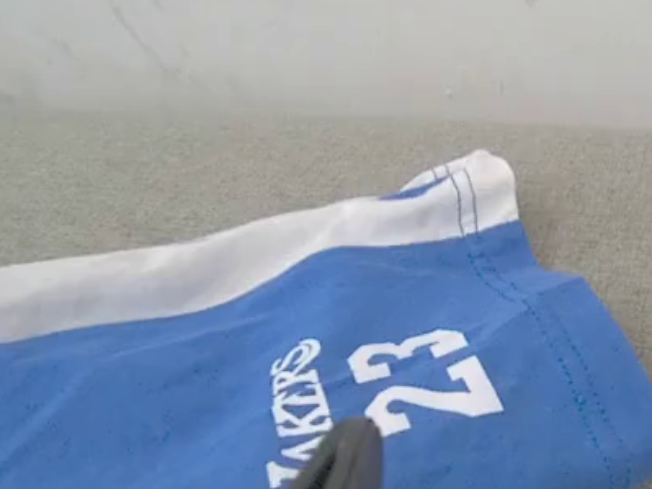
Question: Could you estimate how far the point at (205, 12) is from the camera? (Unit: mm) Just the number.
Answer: 551

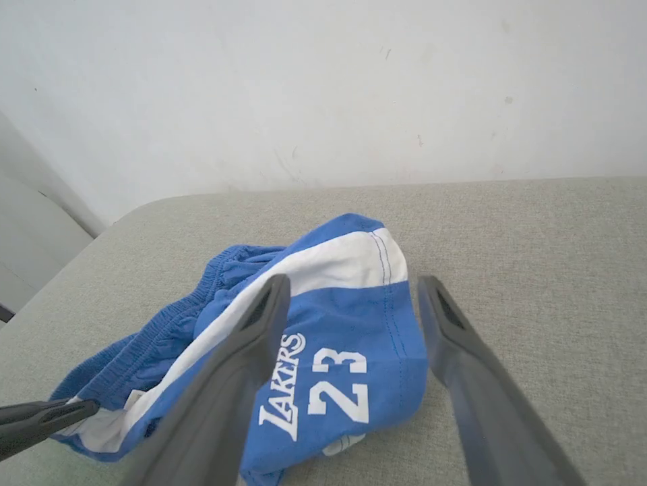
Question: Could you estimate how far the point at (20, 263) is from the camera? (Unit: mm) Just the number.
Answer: 1007

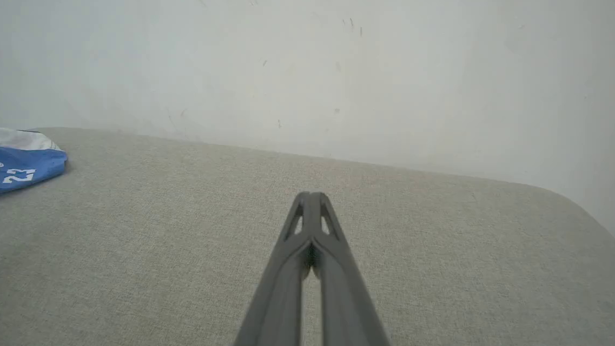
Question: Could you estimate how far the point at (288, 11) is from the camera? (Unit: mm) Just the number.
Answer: 490

